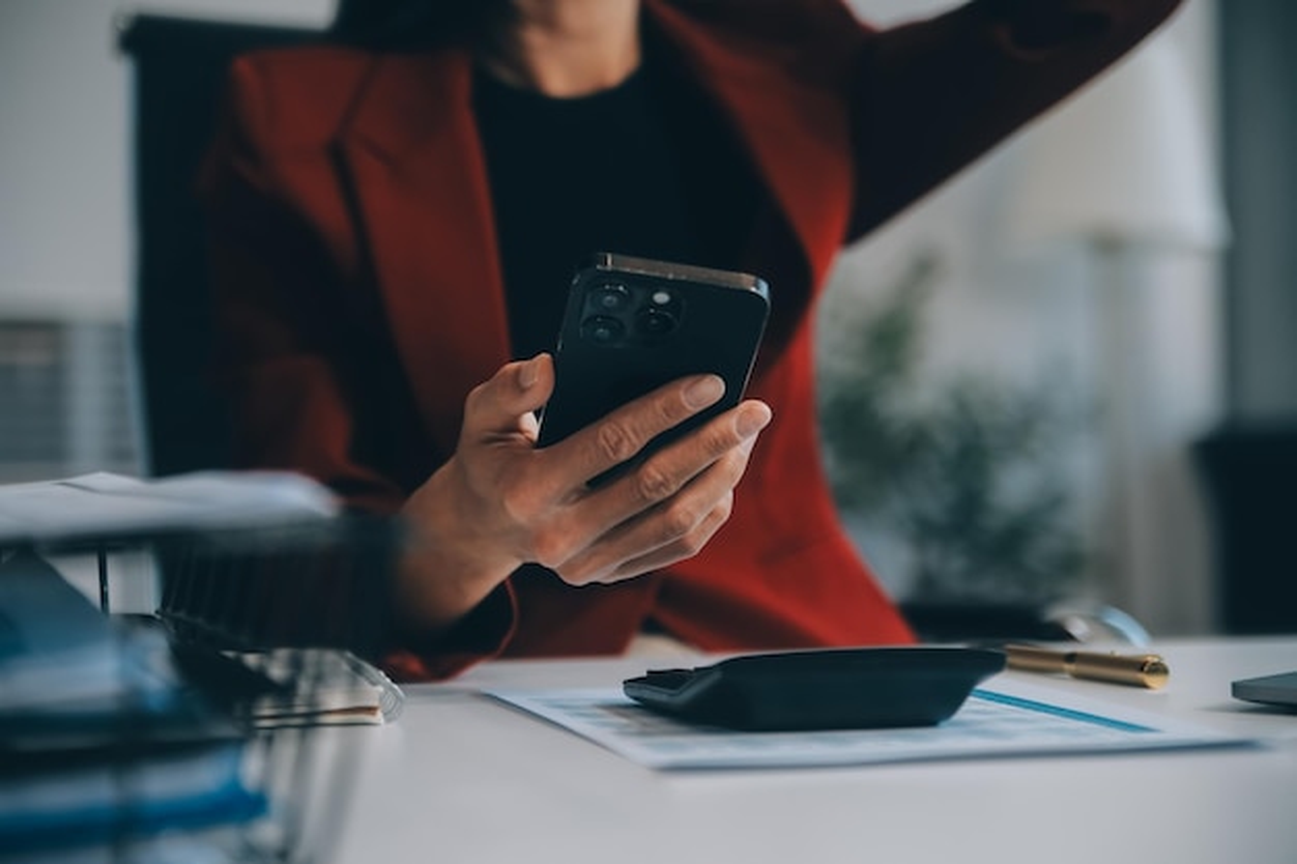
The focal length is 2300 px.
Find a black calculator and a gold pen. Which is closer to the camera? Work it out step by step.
Black calculator: pixel (821, 688), depth: about 82.8 cm
Gold pen: pixel (1090, 666), depth: about 101.2 cm
Compare the depths: 82.8 < 101.2
Answer: black calculator
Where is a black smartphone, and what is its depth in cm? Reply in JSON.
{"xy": [651, 338], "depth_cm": 91.5}
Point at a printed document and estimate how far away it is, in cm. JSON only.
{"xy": [956, 736], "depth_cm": 83.2}
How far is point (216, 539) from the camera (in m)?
0.62
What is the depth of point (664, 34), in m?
1.46
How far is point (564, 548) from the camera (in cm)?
101.2
